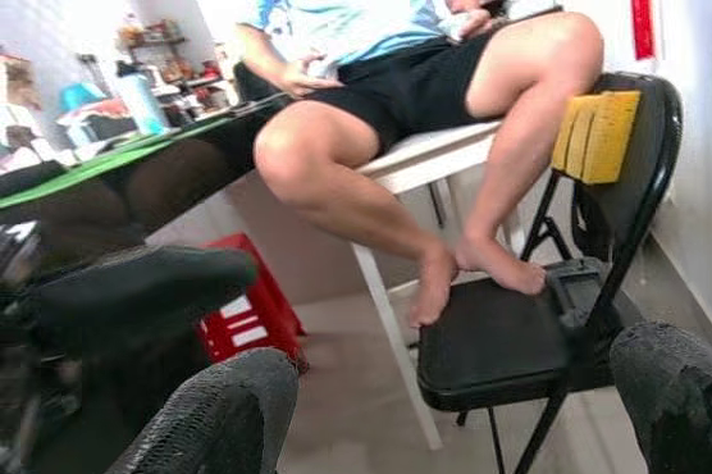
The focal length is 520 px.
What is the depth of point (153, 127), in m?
1.57
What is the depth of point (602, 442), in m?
1.09
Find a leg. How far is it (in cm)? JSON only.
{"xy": [309, 149], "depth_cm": 84.5}
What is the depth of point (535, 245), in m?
1.01
